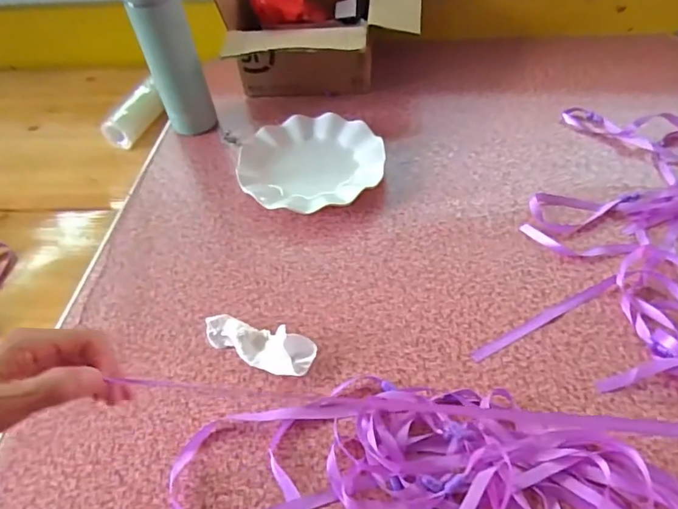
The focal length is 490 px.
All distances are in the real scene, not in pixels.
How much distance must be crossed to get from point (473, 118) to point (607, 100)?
0.627ft

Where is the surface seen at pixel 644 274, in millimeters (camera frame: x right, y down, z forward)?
(303, 20, 483)

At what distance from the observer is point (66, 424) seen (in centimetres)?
43.0

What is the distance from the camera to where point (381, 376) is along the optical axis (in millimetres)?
440

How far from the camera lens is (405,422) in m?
0.398

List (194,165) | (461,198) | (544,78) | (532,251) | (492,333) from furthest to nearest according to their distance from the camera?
(544,78) > (194,165) > (461,198) > (532,251) > (492,333)

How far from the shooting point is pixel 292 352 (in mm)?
442

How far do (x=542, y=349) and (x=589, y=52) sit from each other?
1.847 ft

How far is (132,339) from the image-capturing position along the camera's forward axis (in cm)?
48.3

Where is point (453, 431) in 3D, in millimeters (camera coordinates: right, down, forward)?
(91, 140, 387)

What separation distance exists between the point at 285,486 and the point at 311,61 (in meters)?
0.557

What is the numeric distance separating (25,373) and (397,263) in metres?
0.344

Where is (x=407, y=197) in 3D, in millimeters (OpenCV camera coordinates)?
(82, -68, 587)

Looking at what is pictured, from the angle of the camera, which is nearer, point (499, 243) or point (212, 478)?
point (212, 478)

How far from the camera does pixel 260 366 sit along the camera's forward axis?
45.1cm

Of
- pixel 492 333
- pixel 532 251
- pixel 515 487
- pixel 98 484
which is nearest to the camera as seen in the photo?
pixel 515 487

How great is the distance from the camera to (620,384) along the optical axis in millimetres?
415

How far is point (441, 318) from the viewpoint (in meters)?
0.476

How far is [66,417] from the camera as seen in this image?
435 mm

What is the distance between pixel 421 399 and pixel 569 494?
0.125 metres

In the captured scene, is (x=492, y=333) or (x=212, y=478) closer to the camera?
(x=212, y=478)

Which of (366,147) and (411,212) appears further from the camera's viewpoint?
(366,147)

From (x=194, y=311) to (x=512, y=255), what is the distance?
33.8cm
